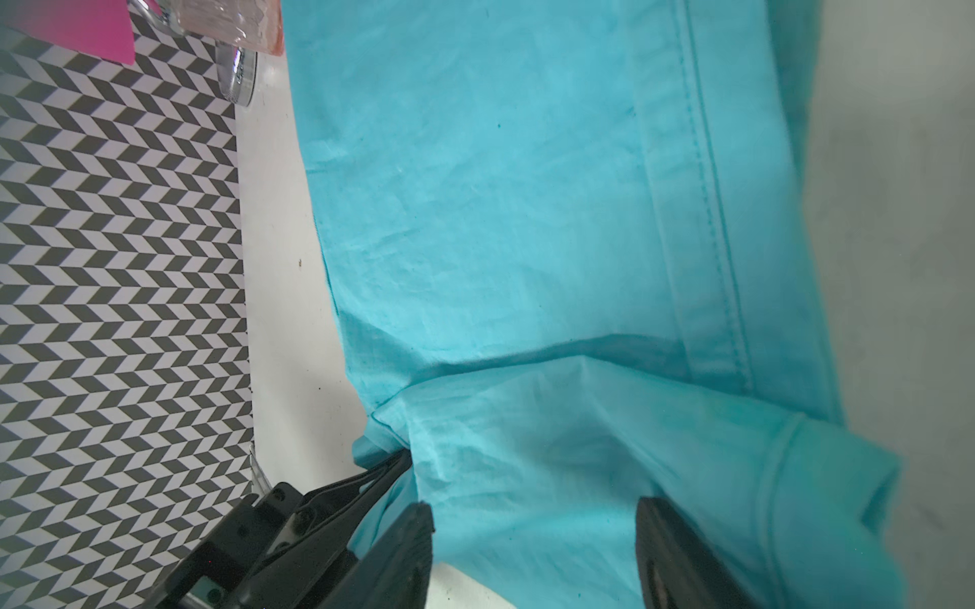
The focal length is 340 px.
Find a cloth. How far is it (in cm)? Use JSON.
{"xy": [550, 155], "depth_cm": 11.3}
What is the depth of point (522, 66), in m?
0.114
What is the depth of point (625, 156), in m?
0.099
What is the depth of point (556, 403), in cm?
12.0
